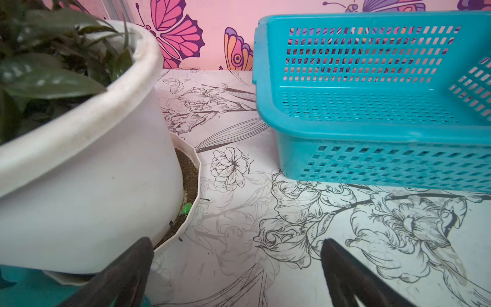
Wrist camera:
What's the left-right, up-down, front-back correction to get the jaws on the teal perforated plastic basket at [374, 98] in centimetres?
23.9 cm right, 2.9 cm up and 24.3 cm forward

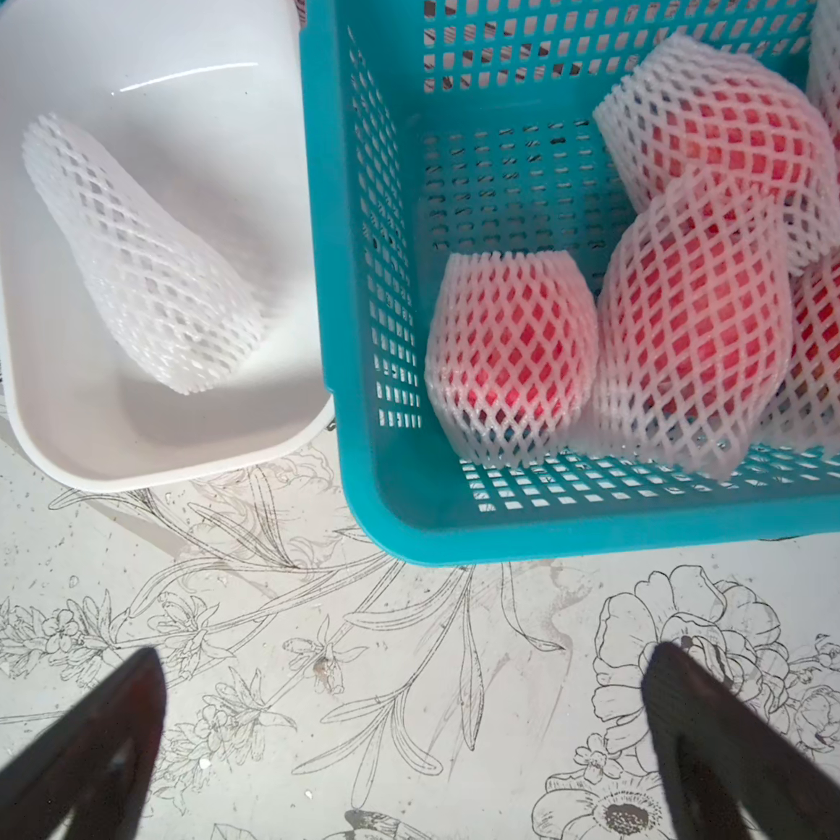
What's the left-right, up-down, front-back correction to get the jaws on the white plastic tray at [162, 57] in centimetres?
14.5 cm left, 12.7 cm up and 27.6 cm forward

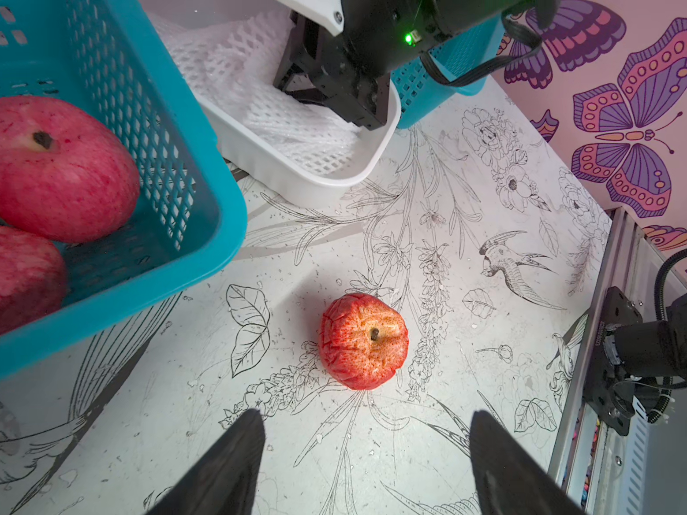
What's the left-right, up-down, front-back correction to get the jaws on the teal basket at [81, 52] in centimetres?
20.2 cm left, 11.6 cm up and 18.5 cm forward

